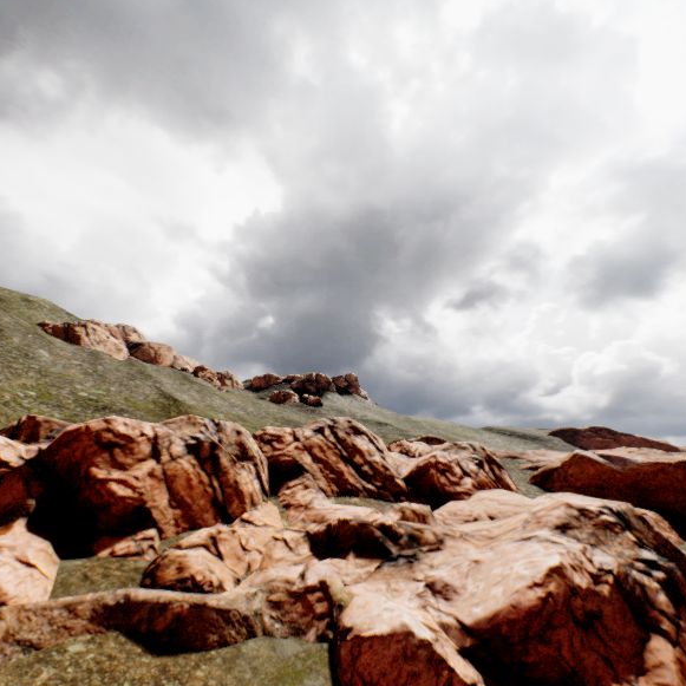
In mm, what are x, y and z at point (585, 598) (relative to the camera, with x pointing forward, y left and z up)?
(14848, -9369, -9924)

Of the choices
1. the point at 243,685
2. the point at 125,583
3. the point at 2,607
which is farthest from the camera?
the point at 125,583

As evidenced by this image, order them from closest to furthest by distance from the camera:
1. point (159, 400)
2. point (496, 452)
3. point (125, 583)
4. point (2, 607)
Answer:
point (2, 607) < point (125, 583) < point (159, 400) < point (496, 452)

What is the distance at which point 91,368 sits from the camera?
206 feet

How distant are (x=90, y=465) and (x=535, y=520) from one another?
26322mm

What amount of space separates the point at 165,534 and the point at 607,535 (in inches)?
951

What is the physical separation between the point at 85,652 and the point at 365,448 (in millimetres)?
29179

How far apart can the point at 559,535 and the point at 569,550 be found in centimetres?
270

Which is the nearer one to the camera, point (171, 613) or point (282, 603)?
point (171, 613)

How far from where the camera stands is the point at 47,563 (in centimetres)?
1802

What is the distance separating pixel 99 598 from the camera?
16.0m

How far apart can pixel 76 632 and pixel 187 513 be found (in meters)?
9.83

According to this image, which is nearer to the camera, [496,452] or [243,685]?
[243,685]

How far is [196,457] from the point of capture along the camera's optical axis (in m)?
27.1

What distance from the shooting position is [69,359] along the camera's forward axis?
63.2 m

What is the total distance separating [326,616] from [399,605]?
3306mm

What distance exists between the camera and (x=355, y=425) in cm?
4484

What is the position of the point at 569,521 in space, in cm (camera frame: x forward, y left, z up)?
(2011, -1192, -944)

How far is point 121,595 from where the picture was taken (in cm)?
1629

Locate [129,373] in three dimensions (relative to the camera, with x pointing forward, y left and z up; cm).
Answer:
(6759, 3837, -574)

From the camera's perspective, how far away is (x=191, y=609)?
1557 cm

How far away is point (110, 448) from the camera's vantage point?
24.2 metres

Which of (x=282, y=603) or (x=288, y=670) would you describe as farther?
(x=282, y=603)
